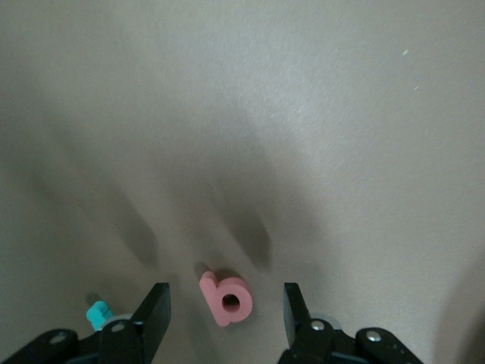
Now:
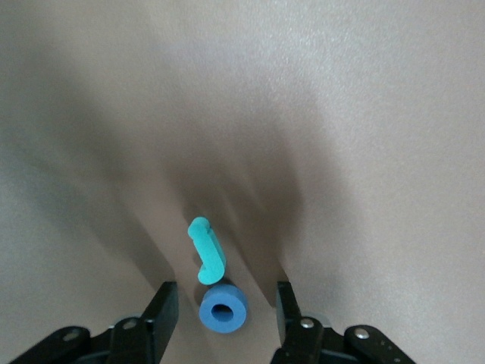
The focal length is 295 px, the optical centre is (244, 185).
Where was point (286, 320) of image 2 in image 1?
on the gripper
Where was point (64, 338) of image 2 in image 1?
on the gripper
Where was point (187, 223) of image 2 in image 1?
[90, 306]
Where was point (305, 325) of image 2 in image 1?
on the gripper
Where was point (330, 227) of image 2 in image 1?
[203, 302]
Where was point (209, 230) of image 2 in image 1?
[106, 312]
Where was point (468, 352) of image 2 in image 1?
out of view
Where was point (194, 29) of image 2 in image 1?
[81, 164]
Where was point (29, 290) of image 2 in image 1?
out of view
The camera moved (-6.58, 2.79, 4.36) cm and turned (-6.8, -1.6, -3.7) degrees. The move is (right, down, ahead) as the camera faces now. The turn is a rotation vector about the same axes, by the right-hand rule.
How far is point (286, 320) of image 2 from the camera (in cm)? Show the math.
Same point in image 1: it moves with the camera, so can't triangulate
Estimated depth ~ 12.0 cm
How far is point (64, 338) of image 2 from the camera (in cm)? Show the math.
Same point in image 1: it moves with the camera, so can't triangulate
Estimated depth ~ 10.3 cm
